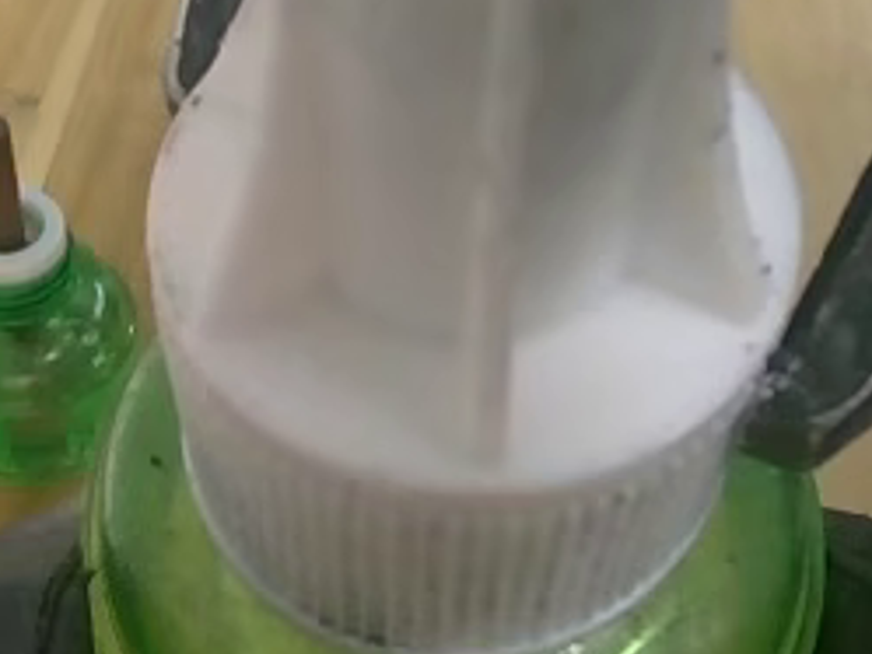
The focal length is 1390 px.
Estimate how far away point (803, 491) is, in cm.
7.5
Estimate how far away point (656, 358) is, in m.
0.057
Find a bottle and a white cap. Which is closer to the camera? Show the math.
Bottle: pixel (19, 337), depth ≈ 23.9 cm
White cap: pixel (414, 351), depth ≈ 5.6 cm
Depths: 5.6 < 23.9
Answer: white cap
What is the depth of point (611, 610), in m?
0.066
